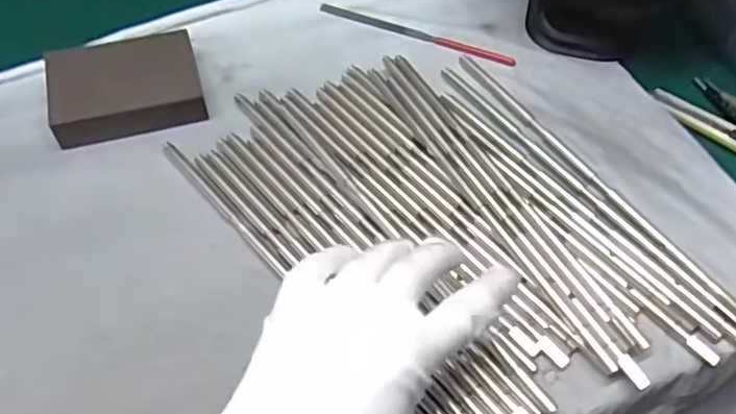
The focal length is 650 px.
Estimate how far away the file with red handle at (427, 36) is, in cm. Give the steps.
Edge pixels: (320, 6), (516, 64)
Physical size ≈ 15.9 cm
Size in the image = √((516 − 320)² + (64 − 6)²) = 204 px
Distance from the camera = focal length × physical size ÷ size in the image = 650 × 15.9 ÷ 204 = 50.7 cm
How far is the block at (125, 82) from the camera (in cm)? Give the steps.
Edge pixels: (47, 103), (198, 71)
Physical size ≈ 10.5 cm
Size in the image = √((198 − 47)² + (103 − 71)²) = 154 px
Distance from the camera = focal length × physical size ÷ size in the image = 650 × 10.5 ÷ 154 = 44.3 cm
